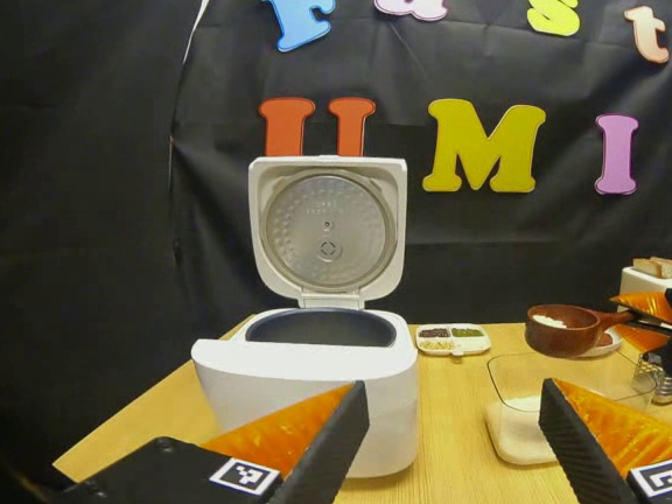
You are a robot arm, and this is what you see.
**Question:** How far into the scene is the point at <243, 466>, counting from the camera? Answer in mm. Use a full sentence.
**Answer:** The camera is separated from the point at <243, 466> by 83 mm.

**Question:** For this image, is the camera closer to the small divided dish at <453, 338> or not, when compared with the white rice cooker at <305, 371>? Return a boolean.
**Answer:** False

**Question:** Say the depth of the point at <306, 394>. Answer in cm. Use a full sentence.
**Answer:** The distance from the camera to the point at <306, 394> is 28.0 cm.

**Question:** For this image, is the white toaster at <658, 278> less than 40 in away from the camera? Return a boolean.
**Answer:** True

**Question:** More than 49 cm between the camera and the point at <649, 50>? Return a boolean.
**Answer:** True

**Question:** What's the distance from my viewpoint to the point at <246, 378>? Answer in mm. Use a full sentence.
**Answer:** From the lens, the point at <246, 378> is about 285 mm away.

